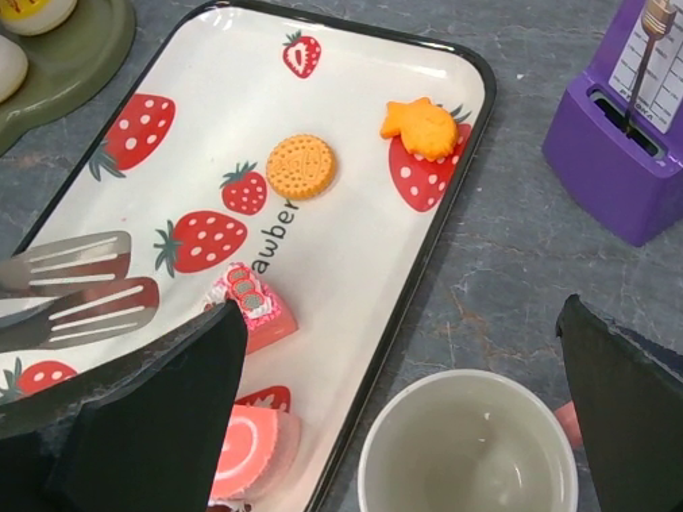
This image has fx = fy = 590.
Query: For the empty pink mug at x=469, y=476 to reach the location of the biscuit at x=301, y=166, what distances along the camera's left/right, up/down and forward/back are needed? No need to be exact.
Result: 10 cm left, then 16 cm up, then 12 cm forward.
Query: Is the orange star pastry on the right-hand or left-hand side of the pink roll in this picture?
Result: Right.
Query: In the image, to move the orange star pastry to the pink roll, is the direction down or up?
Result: Down.
